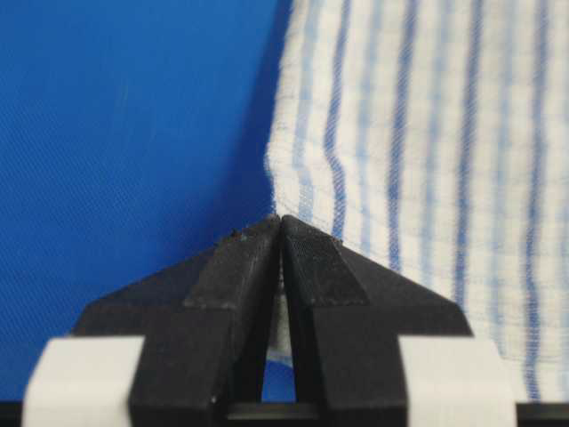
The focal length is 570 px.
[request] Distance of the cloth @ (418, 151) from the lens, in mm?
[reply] About 209 mm
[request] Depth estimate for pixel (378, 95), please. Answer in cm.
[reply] About 21.3 cm
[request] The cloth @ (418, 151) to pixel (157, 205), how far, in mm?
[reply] About 97 mm
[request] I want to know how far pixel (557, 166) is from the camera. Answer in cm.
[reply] About 20.9 cm
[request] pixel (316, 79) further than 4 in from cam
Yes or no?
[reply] Yes
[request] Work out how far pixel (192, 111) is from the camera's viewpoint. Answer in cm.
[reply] About 20.7 cm
